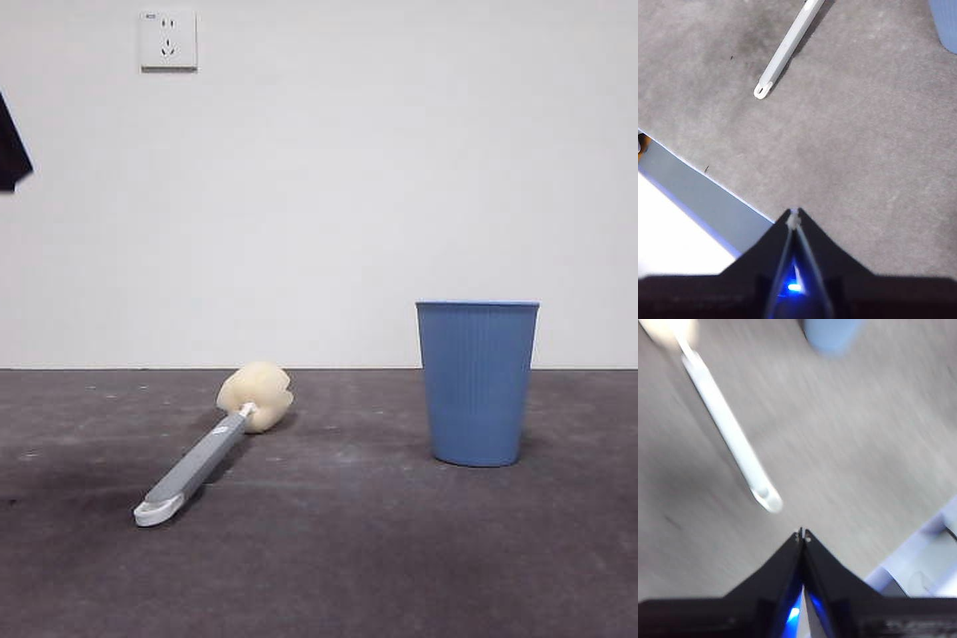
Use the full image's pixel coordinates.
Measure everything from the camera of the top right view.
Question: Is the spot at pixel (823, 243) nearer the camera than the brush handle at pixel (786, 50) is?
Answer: yes

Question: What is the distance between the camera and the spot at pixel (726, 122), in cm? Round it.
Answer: From the lens, the spot at pixel (726, 122) is about 38 centimeters away.

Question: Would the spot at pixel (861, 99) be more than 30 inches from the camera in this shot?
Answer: no

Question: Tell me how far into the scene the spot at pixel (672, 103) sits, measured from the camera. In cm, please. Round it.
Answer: The estimated depth of the spot at pixel (672, 103) from the camera is 44 centimeters.

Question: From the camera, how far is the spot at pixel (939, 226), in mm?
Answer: The camera is separated from the spot at pixel (939, 226) by 243 millimeters.

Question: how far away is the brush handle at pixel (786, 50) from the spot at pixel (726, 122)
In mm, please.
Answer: From the spot at pixel (726, 122) to the brush handle at pixel (786, 50) it is 116 millimeters.

